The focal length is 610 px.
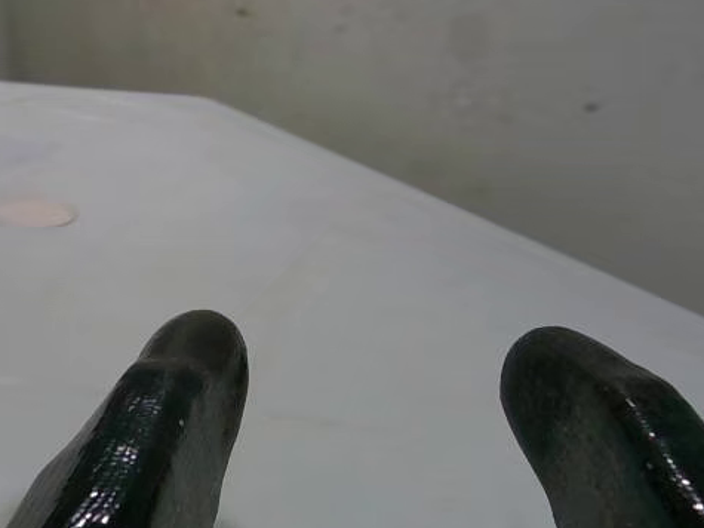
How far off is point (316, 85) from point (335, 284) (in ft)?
1.905

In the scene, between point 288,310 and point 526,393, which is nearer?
point 526,393

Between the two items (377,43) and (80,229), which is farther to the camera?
(377,43)

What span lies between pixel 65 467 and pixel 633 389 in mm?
66

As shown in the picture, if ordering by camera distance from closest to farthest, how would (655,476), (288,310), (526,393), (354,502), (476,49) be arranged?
(655,476)
(526,393)
(354,502)
(288,310)
(476,49)

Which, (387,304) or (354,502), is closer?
(354,502)

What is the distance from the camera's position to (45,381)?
0.241 m

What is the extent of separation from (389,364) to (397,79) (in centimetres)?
62.6

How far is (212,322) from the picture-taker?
9.7 cm

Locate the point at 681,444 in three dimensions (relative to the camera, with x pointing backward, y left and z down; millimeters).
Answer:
(-66, -36, 20)

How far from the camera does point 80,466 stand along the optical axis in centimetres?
6.0

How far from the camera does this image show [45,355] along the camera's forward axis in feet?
0.844

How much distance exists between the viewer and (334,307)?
347 millimetres

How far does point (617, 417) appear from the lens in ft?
0.233

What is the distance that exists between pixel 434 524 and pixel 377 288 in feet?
0.621

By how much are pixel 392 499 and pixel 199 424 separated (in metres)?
0.166

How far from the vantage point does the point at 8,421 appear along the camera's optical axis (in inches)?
8.56

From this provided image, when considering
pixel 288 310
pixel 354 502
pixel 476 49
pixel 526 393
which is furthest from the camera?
pixel 476 49

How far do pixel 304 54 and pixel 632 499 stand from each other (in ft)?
2.930

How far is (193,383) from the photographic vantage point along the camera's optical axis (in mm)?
73

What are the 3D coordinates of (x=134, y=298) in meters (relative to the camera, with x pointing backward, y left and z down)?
(-0.316, 0.114, 0.019)

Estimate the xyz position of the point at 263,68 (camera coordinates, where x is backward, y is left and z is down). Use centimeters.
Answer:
(-93.5, 13.4, -29.5)

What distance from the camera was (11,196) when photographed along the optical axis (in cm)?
40.4
